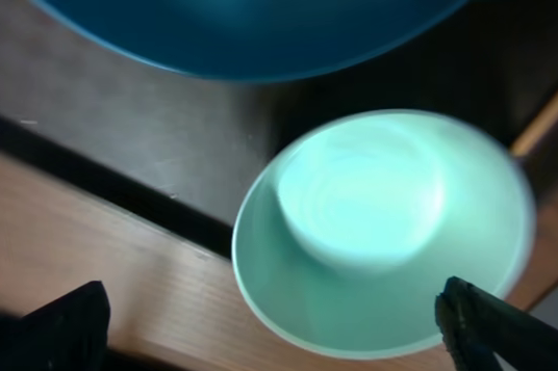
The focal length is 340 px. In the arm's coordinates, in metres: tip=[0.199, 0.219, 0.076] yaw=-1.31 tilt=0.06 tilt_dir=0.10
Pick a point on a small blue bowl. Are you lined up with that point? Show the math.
Small blue bowl: pixel (251, 41)
Going straight down, the gripper lands at: (266, 199)
Offset right in the image ≈ -0.005 m
Offset up in the image ≈ 0.073 m
Image right, in the arm's axes = (cos(yaw), sin(yaw)) = (cos(-1.31), sin(-1.31)) = (0.258, -0.966)
Image up, in the arm's axes = (-sin(yaw), cos(yaw)) = (0.966, 0.258)
Move = offset right × image right + offset up × image up = -0.005 × (0.258, -0.966) + 0.073 × (0.966, 0.258) = (0.069, 0.024) m
New position = tip + move = (0.199, 0.219) + (0.069, 0.024) = (0.268, 0.243) m
Length of the move = √(0.069² + 0.024²) = 0.073 m
Lined up (within 0.02 m)? 0.073 ≥ 0.02, so no
